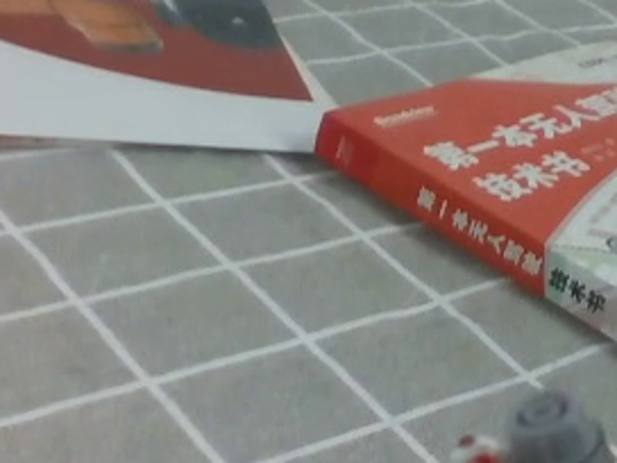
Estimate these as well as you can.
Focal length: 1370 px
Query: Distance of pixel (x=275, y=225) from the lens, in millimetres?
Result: About 422 millimetres.
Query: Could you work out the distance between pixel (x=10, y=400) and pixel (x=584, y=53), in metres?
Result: My estimate is 0.299 metres.
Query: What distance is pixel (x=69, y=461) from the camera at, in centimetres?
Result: Close to 31.6 centimetres.
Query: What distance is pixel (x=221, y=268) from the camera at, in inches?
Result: About 15.6 inches.
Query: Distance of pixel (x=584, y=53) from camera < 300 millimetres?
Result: no
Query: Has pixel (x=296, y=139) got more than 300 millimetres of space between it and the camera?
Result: yes
